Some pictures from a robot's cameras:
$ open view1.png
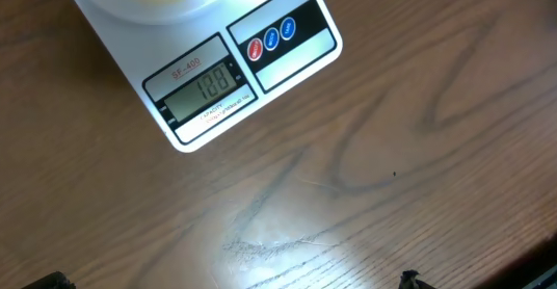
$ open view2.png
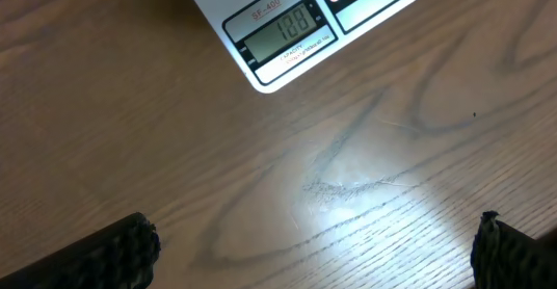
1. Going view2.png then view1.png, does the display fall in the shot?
Yes
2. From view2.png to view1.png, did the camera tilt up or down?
Up
